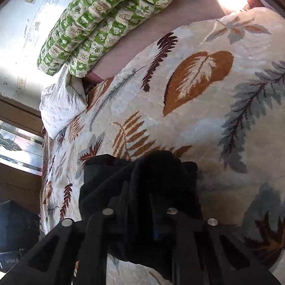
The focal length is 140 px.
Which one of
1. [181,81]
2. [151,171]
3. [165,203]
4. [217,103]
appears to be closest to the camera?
[165,203]

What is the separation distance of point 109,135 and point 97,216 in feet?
0.843

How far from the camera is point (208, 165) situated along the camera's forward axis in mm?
145

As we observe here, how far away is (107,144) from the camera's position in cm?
30.5

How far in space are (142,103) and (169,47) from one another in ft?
0.621

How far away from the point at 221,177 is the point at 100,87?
50.8 cm

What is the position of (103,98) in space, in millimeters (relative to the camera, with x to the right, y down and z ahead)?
(-134, -152, 436)

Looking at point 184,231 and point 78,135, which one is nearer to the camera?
point 184,231

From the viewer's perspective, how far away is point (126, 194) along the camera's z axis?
97 millimetres

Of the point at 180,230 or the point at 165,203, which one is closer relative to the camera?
the point at 180,230

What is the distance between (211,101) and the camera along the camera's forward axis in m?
0.168

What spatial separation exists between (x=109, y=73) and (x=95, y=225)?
52.9 cm

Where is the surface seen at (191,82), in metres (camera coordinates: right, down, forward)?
(0.084, -0.104, 0.204)

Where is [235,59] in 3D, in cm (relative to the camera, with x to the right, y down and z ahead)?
(15.5, -14.1, 15.3)

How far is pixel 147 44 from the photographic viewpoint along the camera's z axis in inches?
13.71

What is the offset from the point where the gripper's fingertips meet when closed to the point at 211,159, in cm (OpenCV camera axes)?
(8.6, -2.6, 1.8)

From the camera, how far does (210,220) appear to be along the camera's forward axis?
0.215ft

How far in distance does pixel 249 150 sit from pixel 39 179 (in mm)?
1366

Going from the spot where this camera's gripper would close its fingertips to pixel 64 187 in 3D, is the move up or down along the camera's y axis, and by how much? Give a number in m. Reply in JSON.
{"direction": "down", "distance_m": 0.106}

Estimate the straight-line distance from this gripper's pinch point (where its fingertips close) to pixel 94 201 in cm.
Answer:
6.4

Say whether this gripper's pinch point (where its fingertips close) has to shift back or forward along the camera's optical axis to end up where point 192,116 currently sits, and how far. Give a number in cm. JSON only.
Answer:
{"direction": "forward", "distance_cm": 5.8}

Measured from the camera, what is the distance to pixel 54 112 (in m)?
0.525

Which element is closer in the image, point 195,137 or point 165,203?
point 165,203

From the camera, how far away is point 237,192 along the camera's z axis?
109mm

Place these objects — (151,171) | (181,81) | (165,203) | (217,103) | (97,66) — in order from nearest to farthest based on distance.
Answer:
1. (165,203)
2. (151,171)
3. (217,103)
4. (181,81)
5. (97,66)

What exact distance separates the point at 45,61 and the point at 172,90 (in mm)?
409

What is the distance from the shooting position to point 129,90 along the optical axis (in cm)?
32.9
